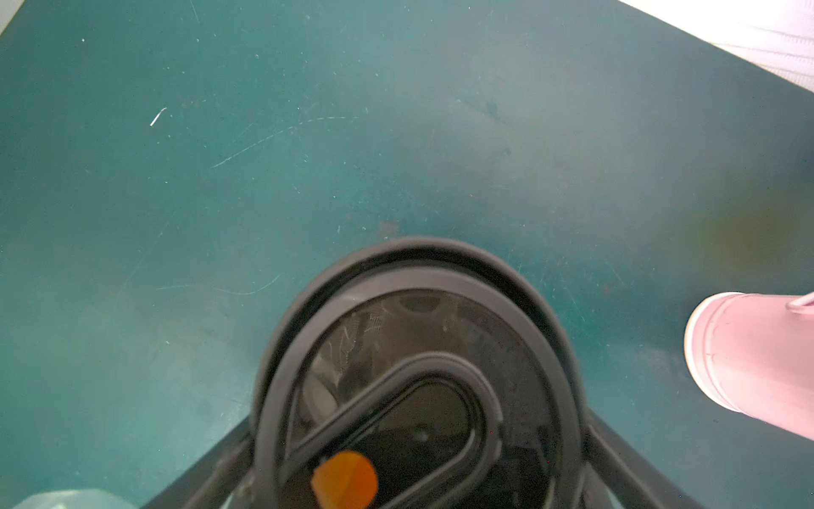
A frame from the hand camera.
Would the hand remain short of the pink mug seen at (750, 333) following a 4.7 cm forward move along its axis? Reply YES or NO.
YES

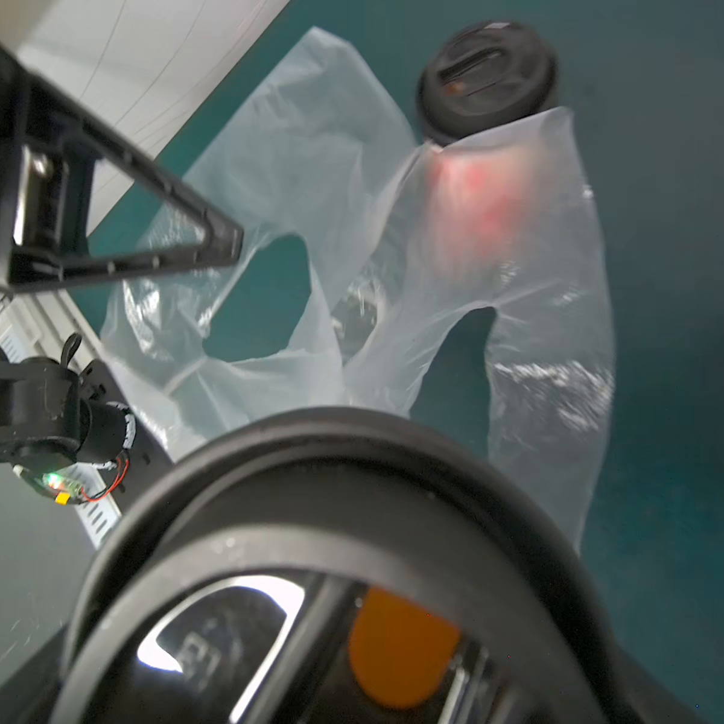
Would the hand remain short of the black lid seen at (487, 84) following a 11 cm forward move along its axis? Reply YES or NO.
YES

